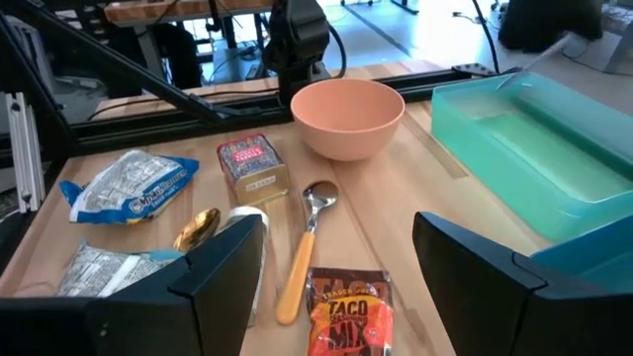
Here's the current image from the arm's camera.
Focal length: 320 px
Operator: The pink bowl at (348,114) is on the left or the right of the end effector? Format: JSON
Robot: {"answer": "right"}
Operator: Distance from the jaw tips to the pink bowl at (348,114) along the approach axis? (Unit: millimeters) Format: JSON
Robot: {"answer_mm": 402}
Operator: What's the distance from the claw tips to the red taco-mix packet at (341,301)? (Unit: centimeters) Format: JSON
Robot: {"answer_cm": 20.0}
